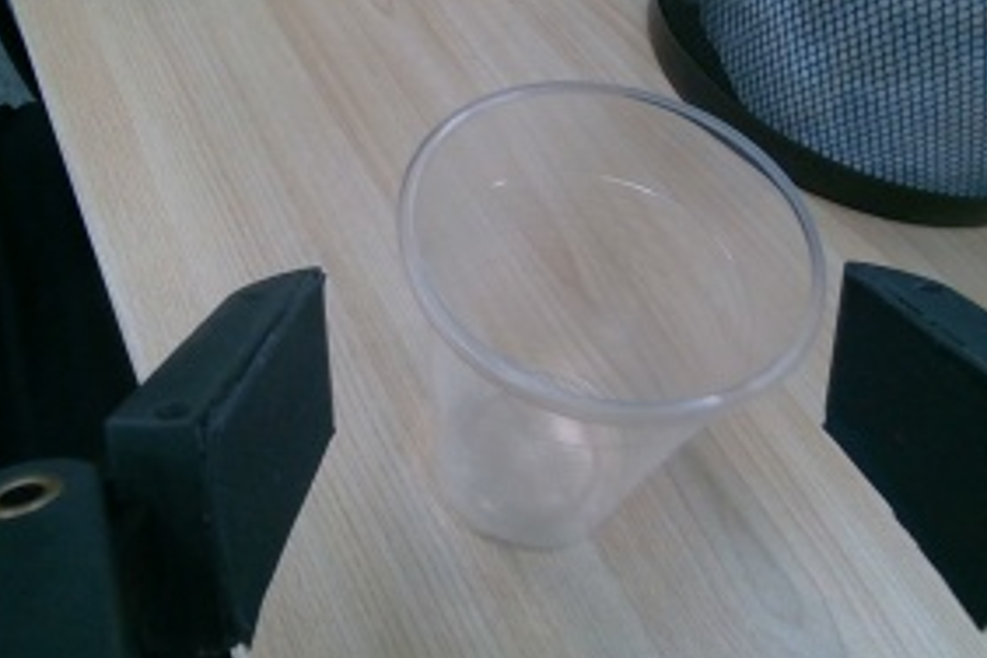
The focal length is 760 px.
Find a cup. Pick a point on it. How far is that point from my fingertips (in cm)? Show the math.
Where the fingertips would meet: pixel (579, 317), depth ≈ 11.2 cm
Cup: pixel (621, 351), depth ≈ 22.0 cm
Forward = object depth - fingertip depth = 22.0 - 11.2 = 10.8 cm
Right of the fingertips ≈ 2.1 cm
Down from the fingertips ≈ 1.8 cm
Straight-line distance = √(forward² + right² + down²) = √(10.8² + 2.1² + 1.8²) = 11.1 cm
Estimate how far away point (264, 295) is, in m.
0.09
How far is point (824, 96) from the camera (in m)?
0.25
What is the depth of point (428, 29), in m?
0.29
